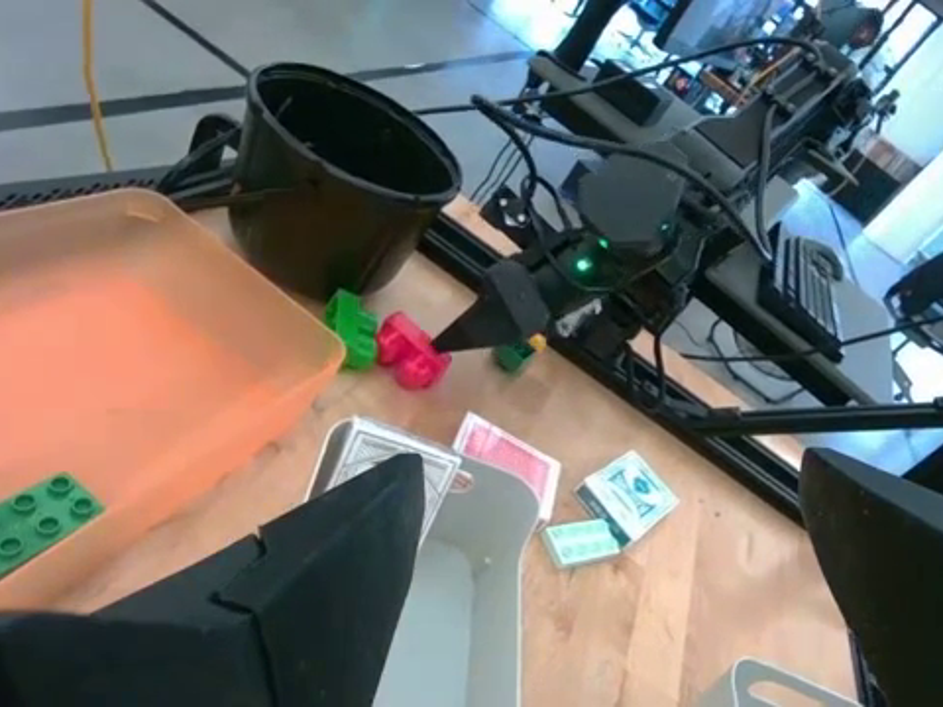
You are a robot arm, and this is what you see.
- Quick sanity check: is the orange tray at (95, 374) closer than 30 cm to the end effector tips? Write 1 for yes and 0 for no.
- 0
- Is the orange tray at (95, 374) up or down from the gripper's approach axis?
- down
